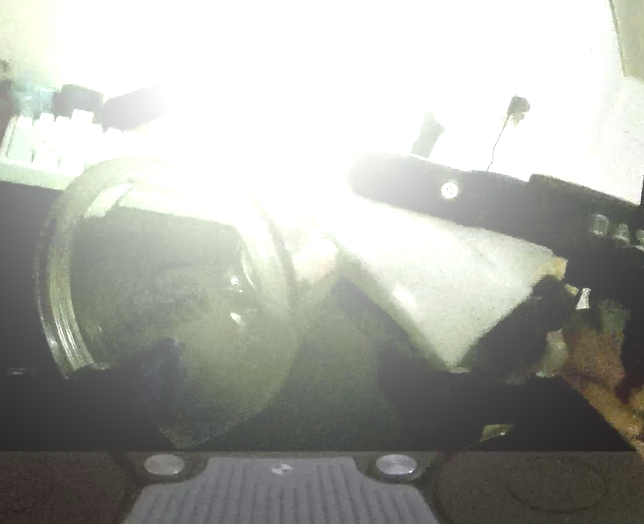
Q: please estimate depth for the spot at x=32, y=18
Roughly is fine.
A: 14 inches
